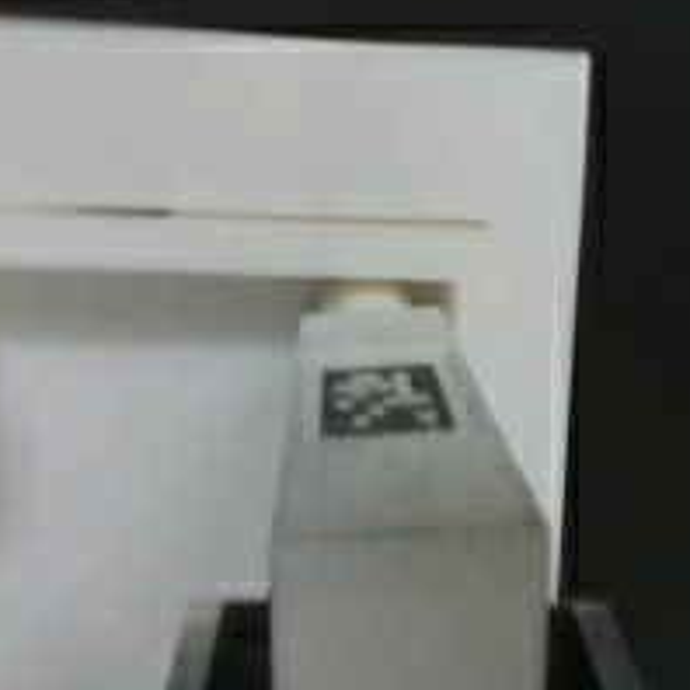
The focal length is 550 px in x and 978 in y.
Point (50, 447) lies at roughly 152 mm from the camera.
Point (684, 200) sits 147 mm from the camera.
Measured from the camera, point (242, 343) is 149 mm away.
